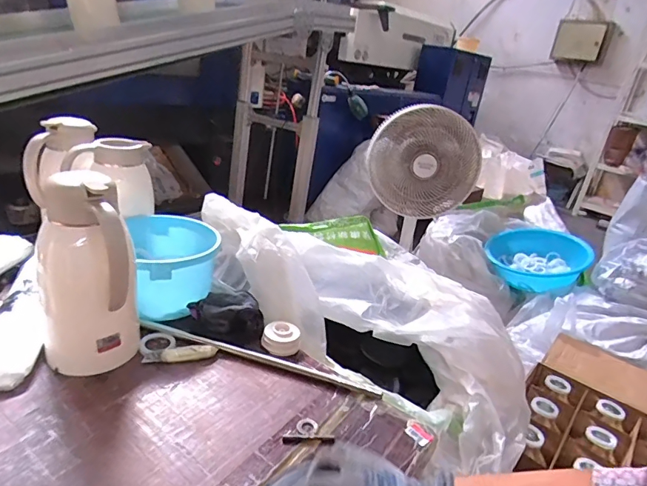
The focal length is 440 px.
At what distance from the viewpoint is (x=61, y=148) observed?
0.88 m

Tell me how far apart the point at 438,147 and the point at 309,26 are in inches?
37.66

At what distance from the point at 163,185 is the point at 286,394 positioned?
219.0 centimetres

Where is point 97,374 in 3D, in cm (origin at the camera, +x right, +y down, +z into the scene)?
(-33.2, 19.3, 64.8)

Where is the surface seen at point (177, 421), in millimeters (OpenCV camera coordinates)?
(-195, 238, 590)

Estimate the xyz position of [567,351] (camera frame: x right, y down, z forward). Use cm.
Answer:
(78.9, 35.1, 142.6)

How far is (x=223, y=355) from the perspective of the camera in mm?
728

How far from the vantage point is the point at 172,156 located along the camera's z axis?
2.61 meters

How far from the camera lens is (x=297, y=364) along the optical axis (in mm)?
723

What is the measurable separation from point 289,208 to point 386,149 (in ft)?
3.74

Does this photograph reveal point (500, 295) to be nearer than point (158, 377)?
No

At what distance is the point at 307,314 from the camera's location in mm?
862

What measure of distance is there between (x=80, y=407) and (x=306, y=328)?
0.40 m

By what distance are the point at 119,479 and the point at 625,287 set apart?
66.00 inches

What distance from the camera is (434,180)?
1.43 metres

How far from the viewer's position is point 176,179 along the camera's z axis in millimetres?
2616

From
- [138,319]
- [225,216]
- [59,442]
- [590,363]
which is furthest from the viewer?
[590,363]

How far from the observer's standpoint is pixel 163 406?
23.83 inches

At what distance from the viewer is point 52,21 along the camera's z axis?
1313mm

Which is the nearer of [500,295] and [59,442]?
[59,442]

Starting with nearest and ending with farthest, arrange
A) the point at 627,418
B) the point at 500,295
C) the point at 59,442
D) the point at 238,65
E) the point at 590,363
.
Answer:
the point at 59,442, the point at 627,418, the point at 590,363, the point at 500,295, the point at 238,65

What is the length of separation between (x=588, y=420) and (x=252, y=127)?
199.1cm

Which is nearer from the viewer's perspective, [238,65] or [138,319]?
[138,319]
